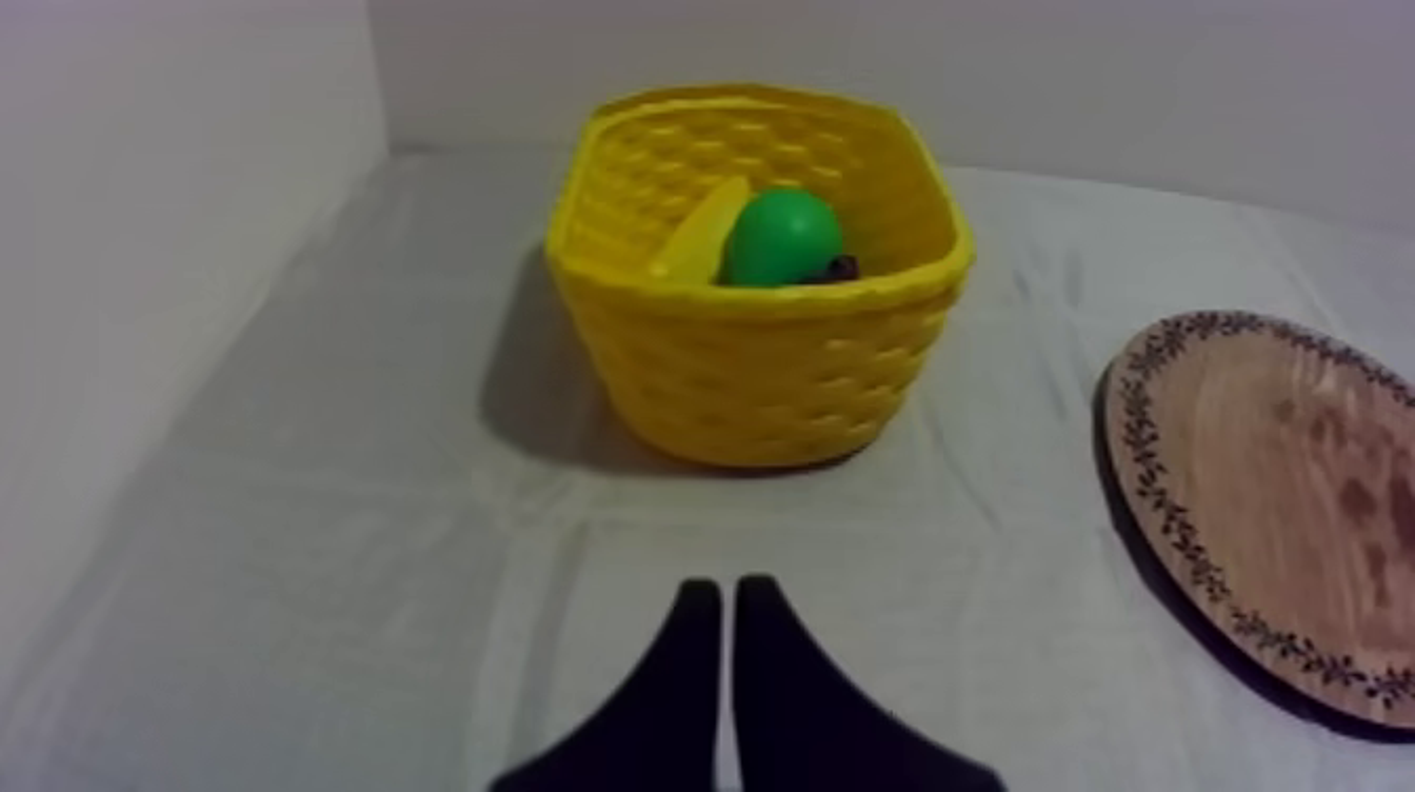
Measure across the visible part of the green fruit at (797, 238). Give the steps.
Physical span ≈ 6.1 cm
Opposite edges: (731, 238), (841, 238)
Apparent span = 841 - 731 = 110 px
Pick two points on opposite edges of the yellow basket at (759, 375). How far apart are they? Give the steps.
Physical span ≈ 16.5 cm
Opposite edges: (549, 245), (946, 308)
Apparent span = sqrt((946 - 549)^2 + (308 - 245)^2) = 402 px
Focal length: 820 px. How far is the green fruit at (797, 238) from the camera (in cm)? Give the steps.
Depth = focal length * physical span / apparent span = 820 * 6.1 / 110 = 45.5 cm
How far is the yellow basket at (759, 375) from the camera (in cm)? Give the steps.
Depth = focal length * physical span / apparent span = 820 * 16.5 / 402 = 33.7 cm
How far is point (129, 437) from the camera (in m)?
0.37
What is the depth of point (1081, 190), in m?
0.61
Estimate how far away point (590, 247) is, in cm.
40.2
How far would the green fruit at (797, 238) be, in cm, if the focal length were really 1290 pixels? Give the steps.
Depth = focal length * physical span / apparent span = 1290 * 6.1 / 110 = 71.5 cm
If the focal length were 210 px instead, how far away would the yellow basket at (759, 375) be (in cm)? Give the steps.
Depth = focal length * physical span / apparent span = 210 * 16.5 / 402 = 8.6 cm
